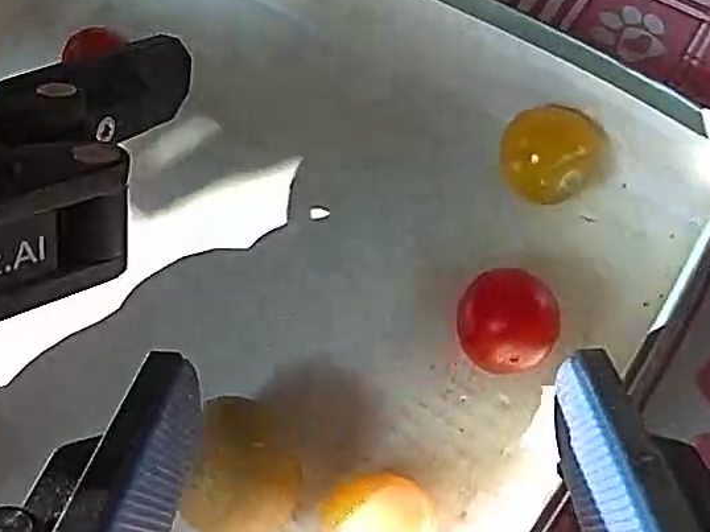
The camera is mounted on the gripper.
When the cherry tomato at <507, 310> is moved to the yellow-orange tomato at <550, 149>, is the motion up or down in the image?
up

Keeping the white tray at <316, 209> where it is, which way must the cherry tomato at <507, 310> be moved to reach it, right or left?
left

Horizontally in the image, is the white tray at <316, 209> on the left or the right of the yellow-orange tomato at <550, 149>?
left

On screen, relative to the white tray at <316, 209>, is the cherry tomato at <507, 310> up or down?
down

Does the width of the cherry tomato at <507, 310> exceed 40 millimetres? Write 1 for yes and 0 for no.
0

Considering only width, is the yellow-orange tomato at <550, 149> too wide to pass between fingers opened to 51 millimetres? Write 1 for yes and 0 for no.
0

